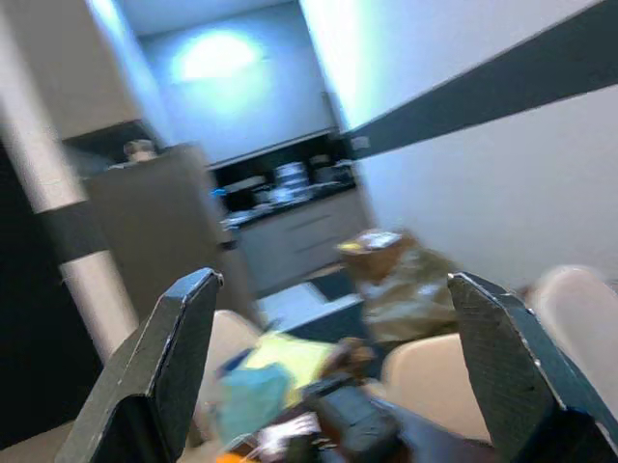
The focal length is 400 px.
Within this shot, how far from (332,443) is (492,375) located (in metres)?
0.575

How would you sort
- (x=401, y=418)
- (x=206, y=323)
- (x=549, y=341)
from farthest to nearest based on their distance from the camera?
(x=401, y=418) → (x=206, y=323) → (x=549, y=341)

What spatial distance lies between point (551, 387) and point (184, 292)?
0.075 meters

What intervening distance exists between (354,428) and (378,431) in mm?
34

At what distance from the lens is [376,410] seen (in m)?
0.605

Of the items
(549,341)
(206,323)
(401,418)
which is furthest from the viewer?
(401,418)

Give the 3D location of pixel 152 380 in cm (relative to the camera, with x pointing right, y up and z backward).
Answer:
(-2.8, -2.6, -7.0)

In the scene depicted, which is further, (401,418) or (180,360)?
(401,418)

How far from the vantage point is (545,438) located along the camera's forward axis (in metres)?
0.071

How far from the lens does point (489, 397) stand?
3.51 inches

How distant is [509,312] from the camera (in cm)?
8.1

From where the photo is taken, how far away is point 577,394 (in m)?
0.067

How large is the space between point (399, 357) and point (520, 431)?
718 mm

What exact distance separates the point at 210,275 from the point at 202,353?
0.021 m

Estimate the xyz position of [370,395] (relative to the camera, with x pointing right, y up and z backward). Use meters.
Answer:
(0.099, -0.272, -0.656)

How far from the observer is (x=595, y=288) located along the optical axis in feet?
2.558

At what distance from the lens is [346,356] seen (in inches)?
44.20

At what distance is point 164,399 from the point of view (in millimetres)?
74

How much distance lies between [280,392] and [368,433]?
1.685 ft

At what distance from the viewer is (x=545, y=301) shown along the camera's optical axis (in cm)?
68.7

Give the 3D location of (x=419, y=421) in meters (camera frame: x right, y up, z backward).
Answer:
(0.165, -0.286, -0.597)
